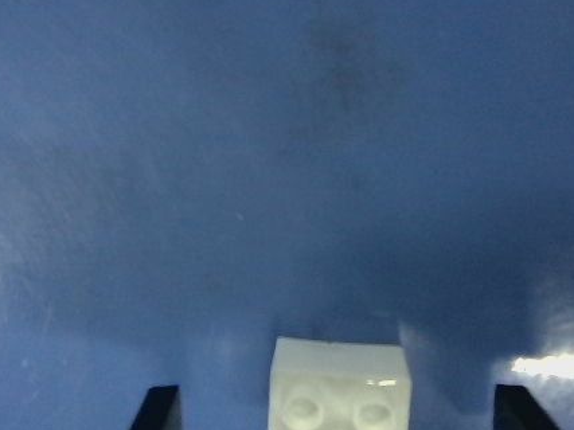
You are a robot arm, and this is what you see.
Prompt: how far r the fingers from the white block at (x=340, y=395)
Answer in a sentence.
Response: The distance from the fingertips to the white block at (x=340, y=395) is 18 millimetres.

